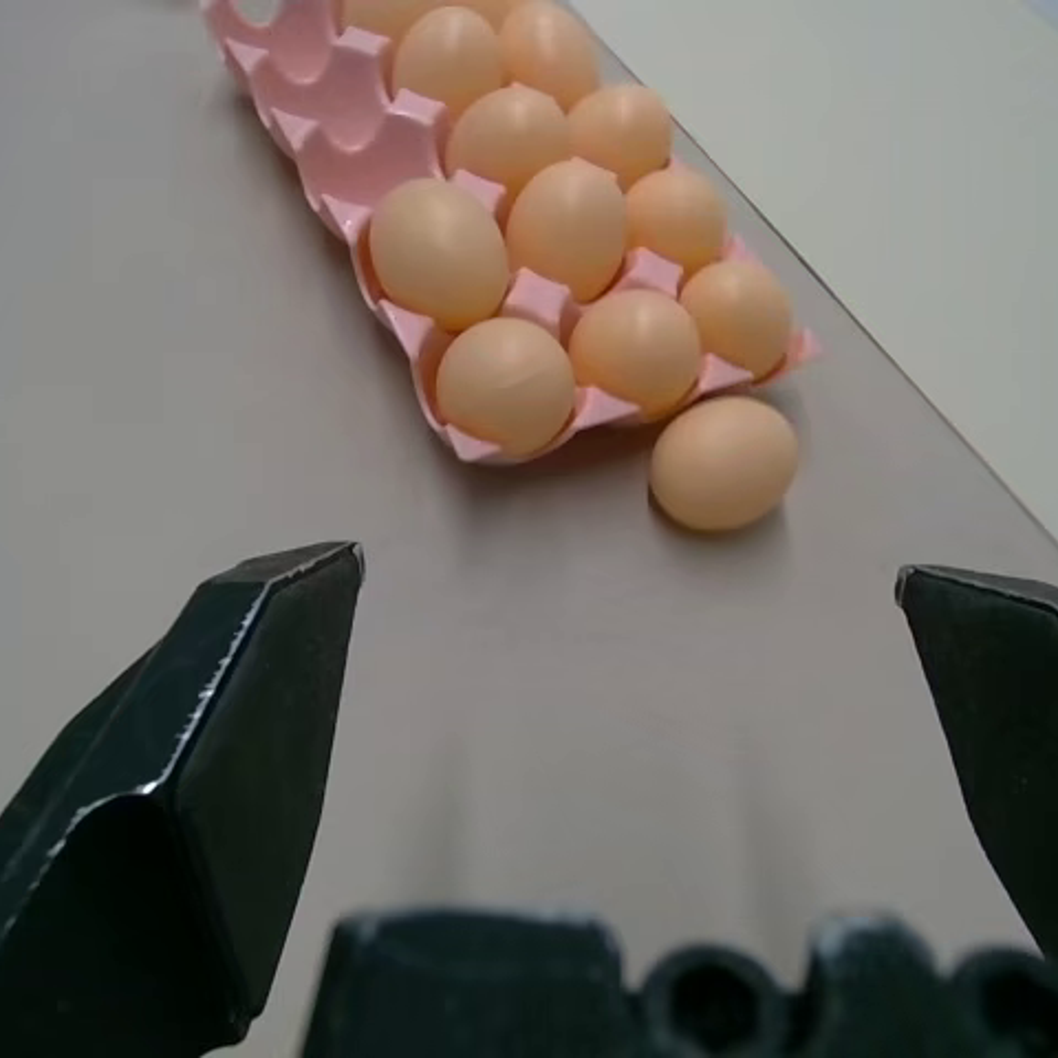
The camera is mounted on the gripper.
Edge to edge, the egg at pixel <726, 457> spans 4.3 cm.
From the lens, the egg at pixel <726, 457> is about 25.3 cm away.
